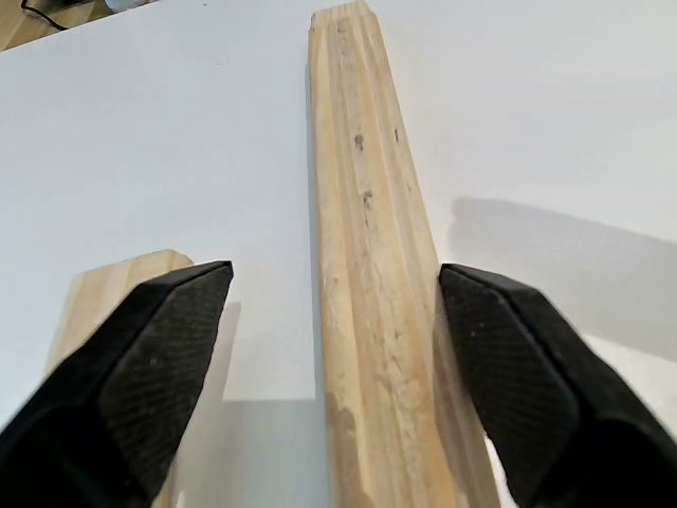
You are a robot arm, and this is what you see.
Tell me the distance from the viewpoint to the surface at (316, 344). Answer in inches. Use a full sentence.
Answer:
The distance from the camera to the surface at (316, 344) is 4.3 inches.
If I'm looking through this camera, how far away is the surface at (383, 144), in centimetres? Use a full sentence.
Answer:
Measured from the camera, the surface at (383, 144) is 11.6 centimetres away.
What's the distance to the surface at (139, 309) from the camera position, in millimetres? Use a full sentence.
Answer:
From the lens, the surface at (139, 309) is about 63 millimetres away.
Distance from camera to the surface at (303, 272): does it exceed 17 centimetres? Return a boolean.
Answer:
false
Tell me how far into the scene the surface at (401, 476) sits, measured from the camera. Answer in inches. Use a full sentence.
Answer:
From the viewpoint of this photo, the surface at (401, 476) is 2.8 inches away.
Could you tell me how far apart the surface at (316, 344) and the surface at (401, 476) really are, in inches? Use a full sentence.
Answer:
The Euclidean distance from the surface at (316, 344) to the surface at (401, 476) measures 1.9 inches.
